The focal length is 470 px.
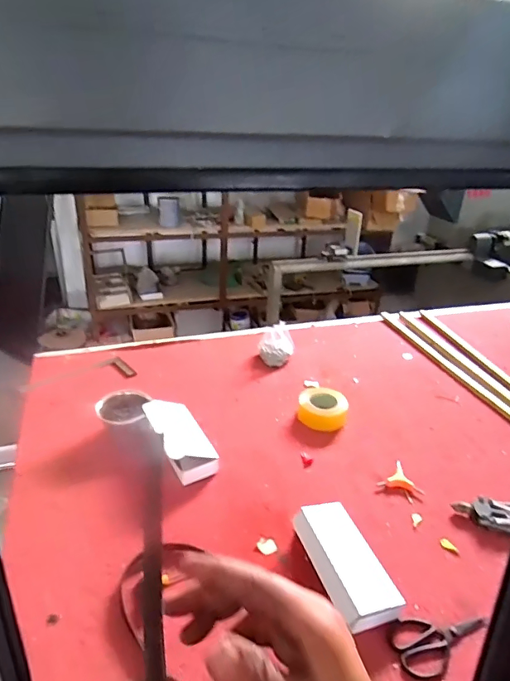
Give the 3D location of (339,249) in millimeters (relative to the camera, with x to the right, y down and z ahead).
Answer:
(476, -513, 2642)

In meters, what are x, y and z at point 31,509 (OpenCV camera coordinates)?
(-0.455, 0.344, 0.949)

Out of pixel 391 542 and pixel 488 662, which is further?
pixel 391 542

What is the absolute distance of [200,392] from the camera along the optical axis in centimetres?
133.0

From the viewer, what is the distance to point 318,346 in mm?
1684

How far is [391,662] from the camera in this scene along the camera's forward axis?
725mm

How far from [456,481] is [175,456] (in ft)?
2.15

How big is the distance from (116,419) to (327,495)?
0.54 m

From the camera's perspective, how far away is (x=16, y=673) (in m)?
0.38

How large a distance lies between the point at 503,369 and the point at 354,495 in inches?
33.38

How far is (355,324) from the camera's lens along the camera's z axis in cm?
191.0

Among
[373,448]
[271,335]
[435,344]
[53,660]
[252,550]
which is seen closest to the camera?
[53,660]

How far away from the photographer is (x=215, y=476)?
42.37 inches

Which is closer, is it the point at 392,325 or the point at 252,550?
the point at 252,550

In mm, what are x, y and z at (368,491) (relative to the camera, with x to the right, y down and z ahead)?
(257, 341, 1053)

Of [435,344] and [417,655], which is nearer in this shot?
[417,655]

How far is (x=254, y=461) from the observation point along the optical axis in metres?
1.12

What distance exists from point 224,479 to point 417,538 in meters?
0.43

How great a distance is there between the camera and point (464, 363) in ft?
5.21

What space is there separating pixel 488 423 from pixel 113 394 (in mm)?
1024

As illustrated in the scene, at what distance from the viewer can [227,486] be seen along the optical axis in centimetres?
105.4

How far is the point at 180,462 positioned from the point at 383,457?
503 millimetres

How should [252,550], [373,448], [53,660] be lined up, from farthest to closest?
[373,448]
[252,550]
[53,660]
